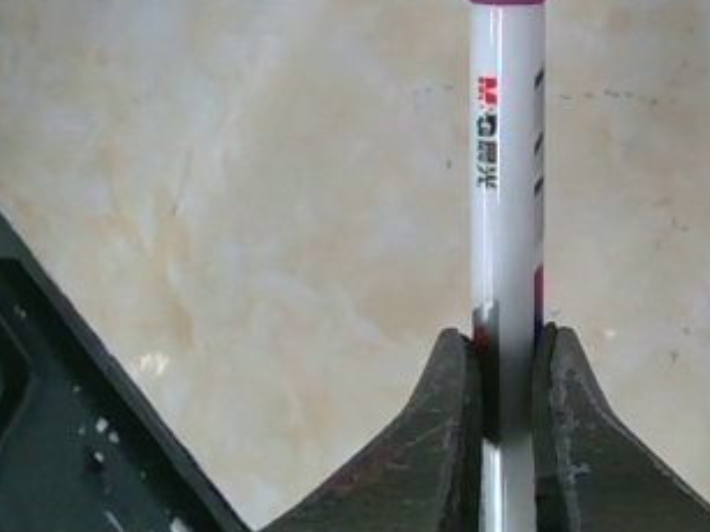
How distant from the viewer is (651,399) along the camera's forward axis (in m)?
0.218

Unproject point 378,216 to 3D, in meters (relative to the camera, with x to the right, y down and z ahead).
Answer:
(0.007, -0.013, 0.268)

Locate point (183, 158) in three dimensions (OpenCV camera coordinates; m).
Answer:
(-0.050, -0.033, 0.316)

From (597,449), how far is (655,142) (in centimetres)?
13.8

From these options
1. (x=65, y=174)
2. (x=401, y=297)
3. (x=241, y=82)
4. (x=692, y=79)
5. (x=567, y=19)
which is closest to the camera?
(x=692, y=79)

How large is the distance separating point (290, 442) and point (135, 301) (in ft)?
0.247

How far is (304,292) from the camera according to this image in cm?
28.4

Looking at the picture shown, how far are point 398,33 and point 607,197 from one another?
0.250 ft

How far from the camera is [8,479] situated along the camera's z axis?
358mm

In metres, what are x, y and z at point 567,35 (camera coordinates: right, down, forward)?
(0.051, -0.055, 0.233)

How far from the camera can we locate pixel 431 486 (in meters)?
0.089

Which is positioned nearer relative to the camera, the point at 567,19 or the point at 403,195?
the point at 567,19

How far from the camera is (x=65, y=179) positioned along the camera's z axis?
1.155 ft

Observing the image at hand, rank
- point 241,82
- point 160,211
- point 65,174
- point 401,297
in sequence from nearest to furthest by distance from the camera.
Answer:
point 401,297, point 241,82, point 160,211, point 65,174

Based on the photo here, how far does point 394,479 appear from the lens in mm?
91

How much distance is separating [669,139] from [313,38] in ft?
0.368

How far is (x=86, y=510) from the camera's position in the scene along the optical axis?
13.15 inches

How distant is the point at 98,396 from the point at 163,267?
48mm

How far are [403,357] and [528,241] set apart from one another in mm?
130

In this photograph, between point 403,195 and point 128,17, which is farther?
point 128,17

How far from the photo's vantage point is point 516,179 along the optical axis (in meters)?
0.132

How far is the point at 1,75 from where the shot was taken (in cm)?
37.7

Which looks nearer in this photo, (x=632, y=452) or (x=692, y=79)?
(x=632, y=452)
